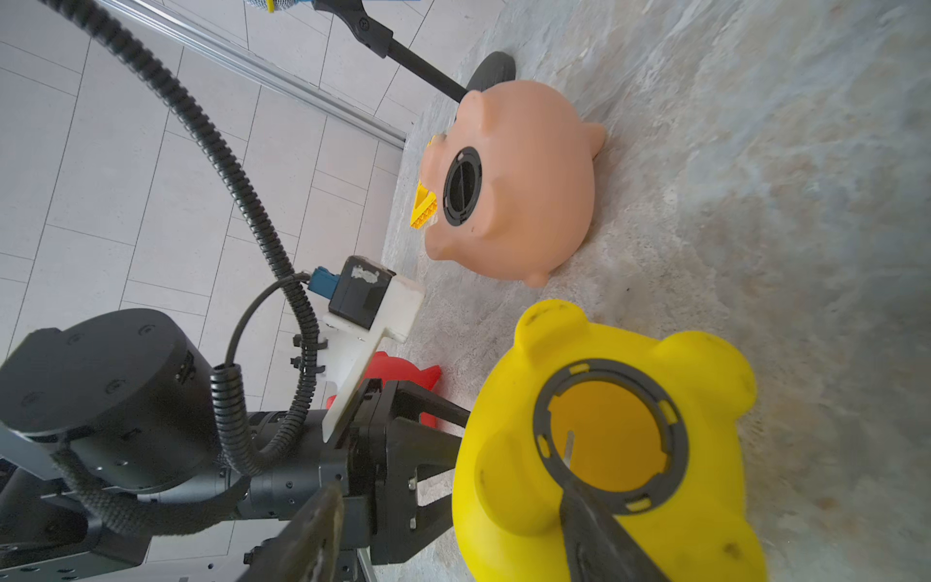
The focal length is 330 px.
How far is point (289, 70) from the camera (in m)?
0.696
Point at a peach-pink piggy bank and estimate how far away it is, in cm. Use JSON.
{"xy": [509, 170], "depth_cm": 17.9}
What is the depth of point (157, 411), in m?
0.133
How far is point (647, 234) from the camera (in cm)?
19.3
